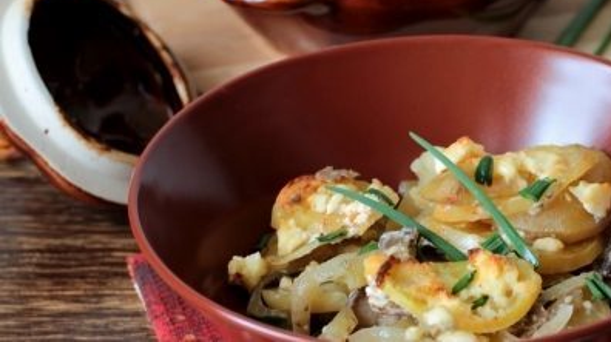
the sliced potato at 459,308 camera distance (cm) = 57.0
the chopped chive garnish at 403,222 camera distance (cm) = 60.6
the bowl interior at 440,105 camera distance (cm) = 67.4
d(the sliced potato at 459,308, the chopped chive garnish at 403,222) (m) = 0.044
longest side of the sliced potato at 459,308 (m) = 0.045
